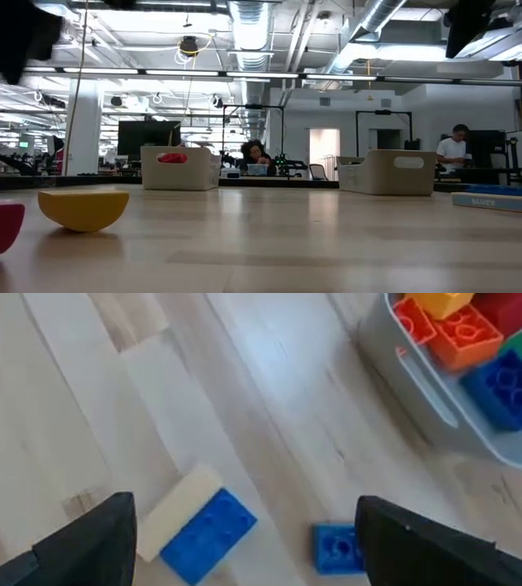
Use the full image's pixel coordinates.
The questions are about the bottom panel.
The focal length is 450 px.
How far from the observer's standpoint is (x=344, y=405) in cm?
33.2

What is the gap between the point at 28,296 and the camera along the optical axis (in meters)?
0.32

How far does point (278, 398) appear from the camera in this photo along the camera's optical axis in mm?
328

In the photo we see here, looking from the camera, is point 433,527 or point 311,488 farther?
point 311,488

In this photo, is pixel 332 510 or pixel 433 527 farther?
pixel 332 510

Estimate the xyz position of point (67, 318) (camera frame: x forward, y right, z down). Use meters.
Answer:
(0.319, -0.146, -0.091)

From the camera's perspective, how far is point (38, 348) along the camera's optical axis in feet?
1.03

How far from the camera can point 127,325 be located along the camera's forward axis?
322 mm

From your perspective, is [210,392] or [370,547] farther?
[210,392]

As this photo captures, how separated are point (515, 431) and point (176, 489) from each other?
0.762 feet

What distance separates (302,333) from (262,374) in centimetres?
4.2

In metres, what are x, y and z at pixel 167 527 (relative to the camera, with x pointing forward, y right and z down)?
(0.302, -0.065, 0.061)

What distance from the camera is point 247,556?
1.049 ft

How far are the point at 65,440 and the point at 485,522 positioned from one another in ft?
1.01

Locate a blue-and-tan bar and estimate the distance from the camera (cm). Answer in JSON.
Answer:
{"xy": [201, 527], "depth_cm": 30.0}

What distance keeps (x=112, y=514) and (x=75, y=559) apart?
0.02m

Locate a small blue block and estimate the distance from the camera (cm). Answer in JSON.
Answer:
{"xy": [339, 547], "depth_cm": 30.9}

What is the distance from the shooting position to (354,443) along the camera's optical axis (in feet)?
1.09

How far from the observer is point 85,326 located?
0.32 m
